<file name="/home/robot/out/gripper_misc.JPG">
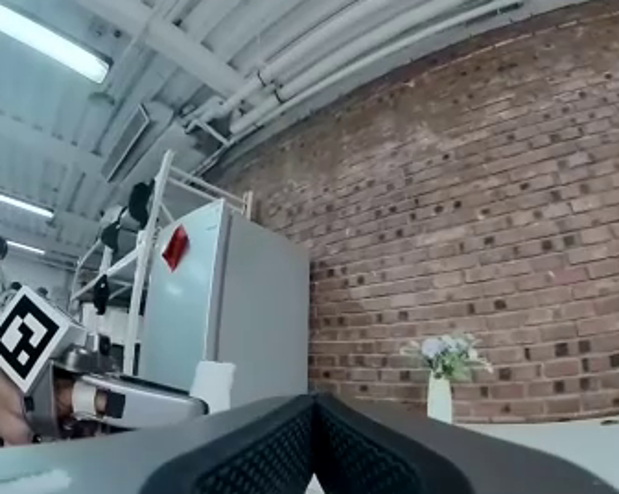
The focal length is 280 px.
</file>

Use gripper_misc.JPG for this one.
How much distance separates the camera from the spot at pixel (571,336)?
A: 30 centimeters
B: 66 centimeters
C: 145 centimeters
B
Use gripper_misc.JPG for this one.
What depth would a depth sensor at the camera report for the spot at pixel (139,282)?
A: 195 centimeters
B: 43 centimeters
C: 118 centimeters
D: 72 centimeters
C
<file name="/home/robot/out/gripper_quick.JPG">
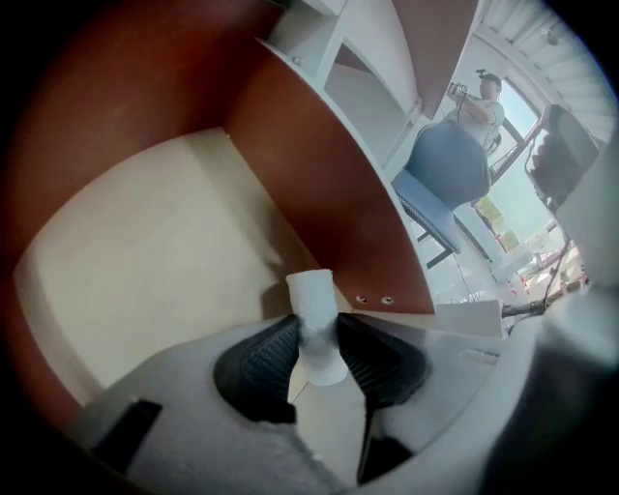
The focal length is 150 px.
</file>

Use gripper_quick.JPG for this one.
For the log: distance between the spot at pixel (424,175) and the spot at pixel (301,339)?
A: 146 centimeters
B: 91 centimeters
B
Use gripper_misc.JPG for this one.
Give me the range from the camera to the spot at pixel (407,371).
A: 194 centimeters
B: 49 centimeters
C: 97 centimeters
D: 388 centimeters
C
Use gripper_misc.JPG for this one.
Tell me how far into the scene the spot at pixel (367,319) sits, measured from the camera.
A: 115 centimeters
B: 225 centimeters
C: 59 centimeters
A
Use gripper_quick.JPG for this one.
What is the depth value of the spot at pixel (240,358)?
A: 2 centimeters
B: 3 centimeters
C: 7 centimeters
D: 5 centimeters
D
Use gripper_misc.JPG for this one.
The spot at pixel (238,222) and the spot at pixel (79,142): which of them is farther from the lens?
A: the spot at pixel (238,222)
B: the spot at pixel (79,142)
B
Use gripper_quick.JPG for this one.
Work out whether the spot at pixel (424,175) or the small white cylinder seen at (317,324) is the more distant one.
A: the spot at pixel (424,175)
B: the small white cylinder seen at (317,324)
A
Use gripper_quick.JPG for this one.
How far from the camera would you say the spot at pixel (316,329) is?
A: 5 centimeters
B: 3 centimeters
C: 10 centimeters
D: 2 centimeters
C
